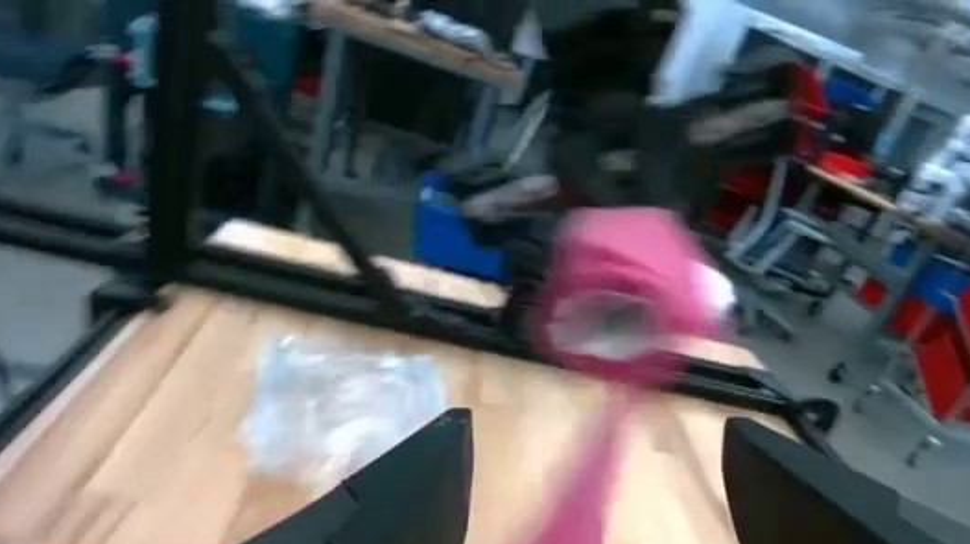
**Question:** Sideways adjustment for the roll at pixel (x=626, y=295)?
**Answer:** 1.3 cm right.

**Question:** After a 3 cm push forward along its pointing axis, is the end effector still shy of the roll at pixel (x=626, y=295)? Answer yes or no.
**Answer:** Yes.

